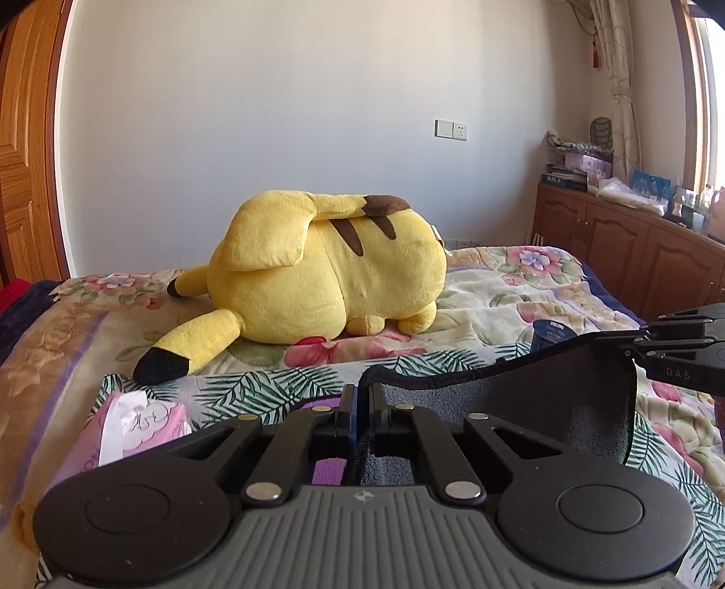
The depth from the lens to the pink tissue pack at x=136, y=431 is 21.9 cm.
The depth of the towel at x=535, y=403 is 20.1 cm.
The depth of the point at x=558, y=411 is 20.0 cm.
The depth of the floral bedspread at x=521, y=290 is 74.2 cm.
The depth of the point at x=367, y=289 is 51.7 cm.
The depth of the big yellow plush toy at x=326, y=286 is 49.0 cm.
